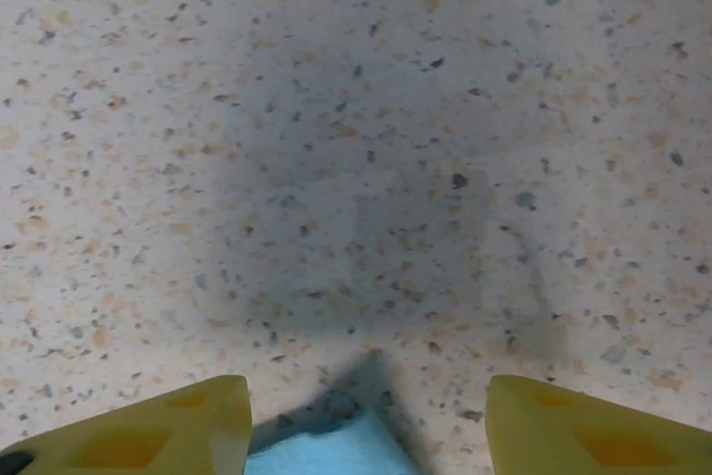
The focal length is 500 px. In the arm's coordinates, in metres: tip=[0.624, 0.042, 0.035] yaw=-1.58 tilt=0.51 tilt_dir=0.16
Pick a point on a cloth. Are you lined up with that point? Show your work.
Cloth: at (350, 469)
Where the gripper would land: (373, 378)
Offset right in the picture ≈ -0.005 m
Offset up in the picture ≈ -0.018 m
Picture right, in the arm's axes = (cos(yaw), sin(yaw)) = (cos(-1.58), sin(-1.58)) = (-0.009, -1.000)
Picture up, in the arm's axes = (-sin(yaw), cos(yaw)) = (1.000, -0.009)
Move = offset right × picture right + offset up × picture up = -0.005 × (-0.009, -1.000) + (-0.018) × (1.000, -0.009) = (-0.018, 0.005) m
Goal = tip + move = (0.624, 0.042) + (-0.018, 0.005) = (0.606, 0.047) m
Distance to move = √((-0.018)² + 0.005²) = 0.019 m
Lined up (within 0.02 m)? 0.019 < 0.02, so yes
